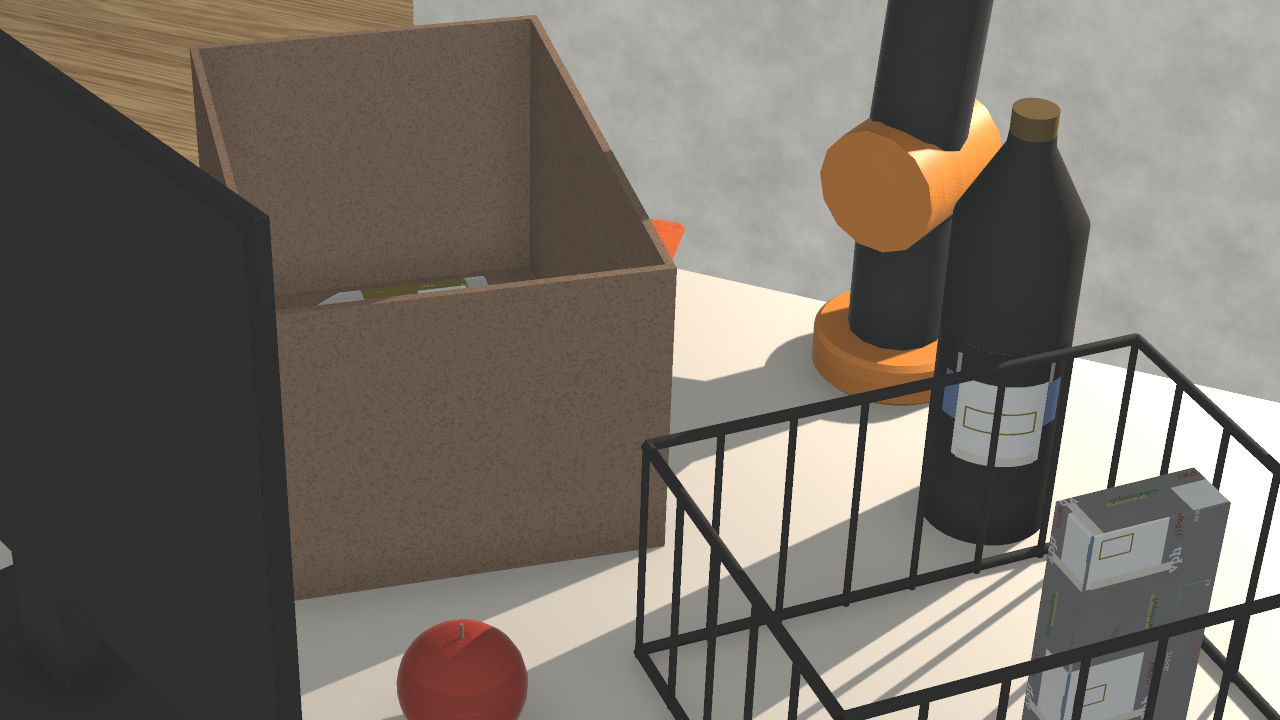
The range from the camera to the point at 426,477 is 1.51 m.
In this image, the depth of the bottle located at 1004,320 is roughly 1.51 m.
In this image, the depth of the point at 1272,711 is roughly 1.46 m.
Given the point at 925,76 and the point at 256,347, the farther one from the lens is the point at 925,76.
The Euclidean distance from the point at 1272,711 to the bottle located at 1004,320 measures 0.29 m.
From where the picture was taken, the point at 466,419 is about 1.49 m away.
